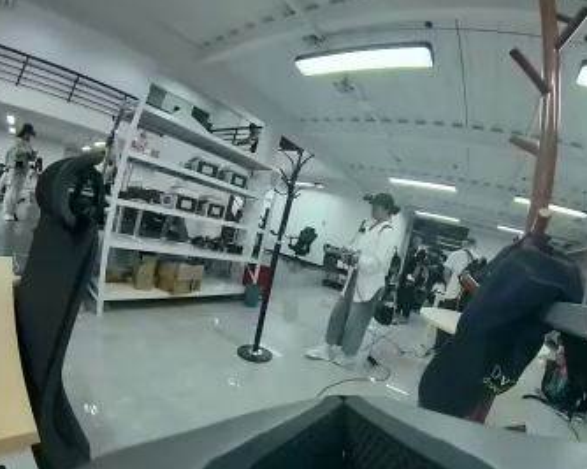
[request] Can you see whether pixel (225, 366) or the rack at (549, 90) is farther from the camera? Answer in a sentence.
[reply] Depth comparison of pixel (225, 366) and the rack at (549, 90): the farther is pixel (225, 366).
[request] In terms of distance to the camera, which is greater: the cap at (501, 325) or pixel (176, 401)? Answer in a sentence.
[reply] Of the cap at (501, 325) and pixel (176, 401), the more distant from the viewpoint is pixel (176, 401).
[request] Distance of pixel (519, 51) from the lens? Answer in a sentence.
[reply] Pixel (519, 51) lies at roughly 0.29 meters from the camera.
